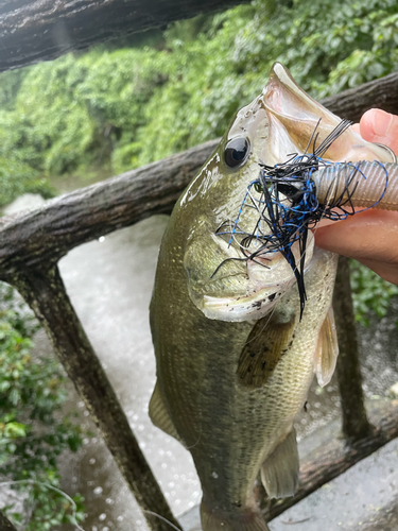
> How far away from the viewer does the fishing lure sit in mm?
254 millimeters
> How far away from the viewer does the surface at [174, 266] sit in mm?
315 millimeters
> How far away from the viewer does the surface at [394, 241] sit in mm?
280 millimeters
